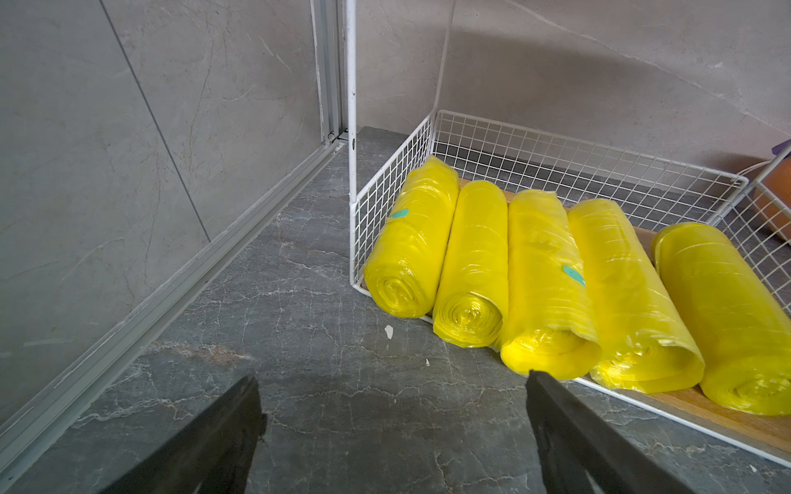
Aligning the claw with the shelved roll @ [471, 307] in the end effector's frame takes 4.7 centimeters to the right and 2.6 centimeters down.
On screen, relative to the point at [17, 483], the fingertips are higher.
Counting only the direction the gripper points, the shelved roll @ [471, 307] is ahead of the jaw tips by 7.1 centimeters.
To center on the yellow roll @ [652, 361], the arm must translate right.
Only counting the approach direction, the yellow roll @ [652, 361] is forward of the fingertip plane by 5.3 centimeters.
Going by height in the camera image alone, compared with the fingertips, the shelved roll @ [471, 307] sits higher.
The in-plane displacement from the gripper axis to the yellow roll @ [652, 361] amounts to 15.3 centimeters to the right and 4.8 centimeters down.
